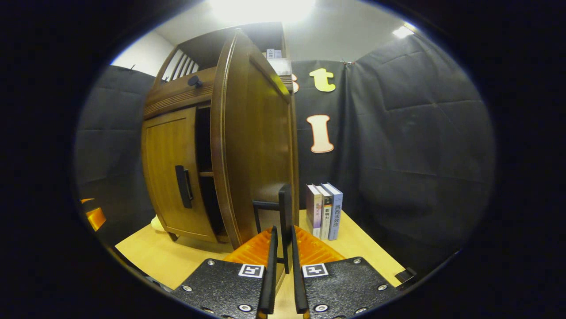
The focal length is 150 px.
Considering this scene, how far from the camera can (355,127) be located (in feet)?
2.90

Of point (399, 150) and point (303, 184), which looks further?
point (303, 184)

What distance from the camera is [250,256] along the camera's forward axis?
8.0 cm

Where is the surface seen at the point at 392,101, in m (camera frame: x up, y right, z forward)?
(0.374, 0.583, 0.524)

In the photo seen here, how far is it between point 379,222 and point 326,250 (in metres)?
0.80

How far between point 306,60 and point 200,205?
1.46 meters

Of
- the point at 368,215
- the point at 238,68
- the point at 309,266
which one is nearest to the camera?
the point at 309,266

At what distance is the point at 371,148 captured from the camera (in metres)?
0.72

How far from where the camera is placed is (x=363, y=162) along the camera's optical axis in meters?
0.78

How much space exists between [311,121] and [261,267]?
107.7cm

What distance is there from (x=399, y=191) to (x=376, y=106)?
1.821ft

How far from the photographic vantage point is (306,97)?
1.02 meters

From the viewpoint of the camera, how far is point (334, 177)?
1.05 meters

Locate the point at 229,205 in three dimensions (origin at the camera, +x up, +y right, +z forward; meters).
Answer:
(-0.046, -0.053, 0.124)

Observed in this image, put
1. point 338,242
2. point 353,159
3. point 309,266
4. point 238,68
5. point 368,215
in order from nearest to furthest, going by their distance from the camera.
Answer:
point 309,266, point 238,68, point 338,242, point 368,215, point 353,159

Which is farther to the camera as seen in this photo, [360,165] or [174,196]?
[360,165]

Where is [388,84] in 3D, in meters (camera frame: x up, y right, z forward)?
(0.508, 0.595, 0.525)

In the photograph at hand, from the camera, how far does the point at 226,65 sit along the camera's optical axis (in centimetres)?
10.4

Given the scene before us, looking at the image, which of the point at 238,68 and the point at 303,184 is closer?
the point at 238,68

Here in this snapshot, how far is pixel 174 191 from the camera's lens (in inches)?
14.38

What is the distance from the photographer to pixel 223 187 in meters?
0.12

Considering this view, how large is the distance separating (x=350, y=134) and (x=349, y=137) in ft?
0.10

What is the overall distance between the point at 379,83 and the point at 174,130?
1.05m
